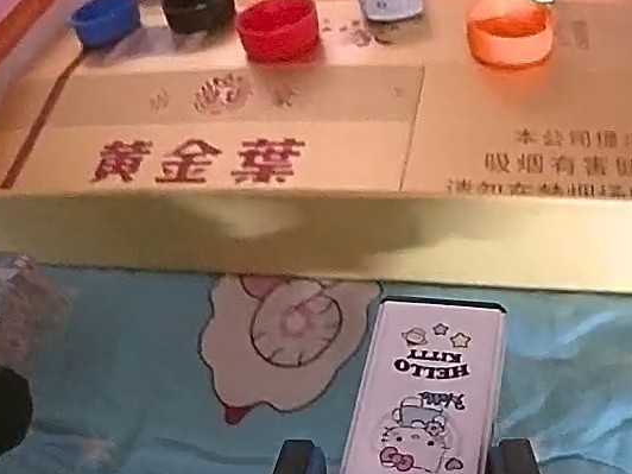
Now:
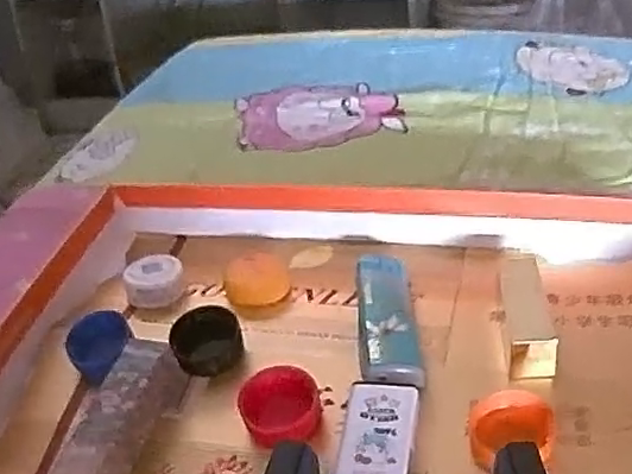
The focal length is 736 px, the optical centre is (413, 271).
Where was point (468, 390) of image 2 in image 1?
[466, 12]
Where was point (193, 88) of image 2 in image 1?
out of view
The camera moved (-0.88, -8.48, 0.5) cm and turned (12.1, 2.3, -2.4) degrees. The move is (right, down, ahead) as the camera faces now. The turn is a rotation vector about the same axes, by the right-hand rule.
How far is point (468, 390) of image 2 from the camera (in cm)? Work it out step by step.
In image 1: (466, 12)
Lens distortion: too large to triangulate
Depth by eye ≈ 27.6 cm
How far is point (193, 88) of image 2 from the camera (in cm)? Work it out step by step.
In image 1: out of view, so can't triangulate
Depth by eye ≈ 55.3 cm
